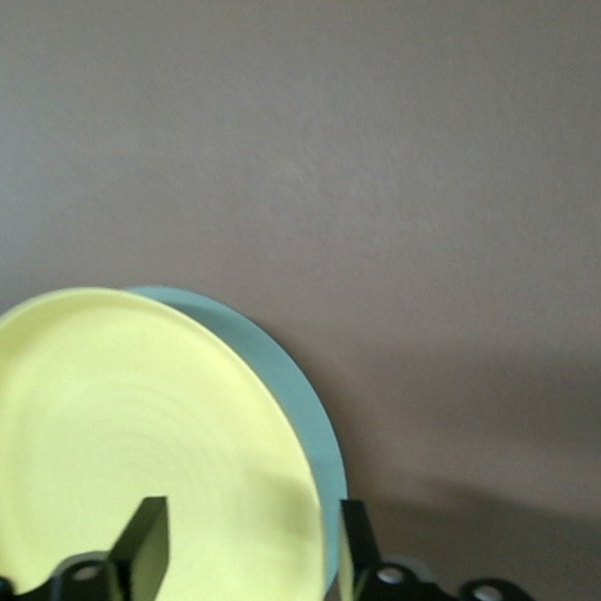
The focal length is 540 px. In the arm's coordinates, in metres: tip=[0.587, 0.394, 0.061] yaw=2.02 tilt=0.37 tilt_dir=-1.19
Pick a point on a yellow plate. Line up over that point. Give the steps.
Yellow plate: at (96, 400)
Spot straight below the gripper: (292, 492)
Error right in the image ≈ -0.091 m
Error up in the image ≈ 0.026 m
Image right, in the arm's axes = (cos(yaw), sin(yaw)) = (cos(2.02), sin(2.02)) = (-0.434, 0.901)
Image up, in the arm's axes = (-sin(yaw), cos(yaw)) = (-0.901, -0.434)
Move = error right * image right + error up * image up = -0.091 * (-0.434, 0.901) + 0.026 * (-0.901, -0.434) = (0.016, -0.093) m
Goal = tip + move = (0.587, 0.394) + (0.016, -0.093) = (0.603, 0.301) m
Length of the move = sqrt(0.016^2 + (-0.093)^2) = 0.094 m
Already lined up (within 0.02 m)? 0.094 >= 0.02, so no
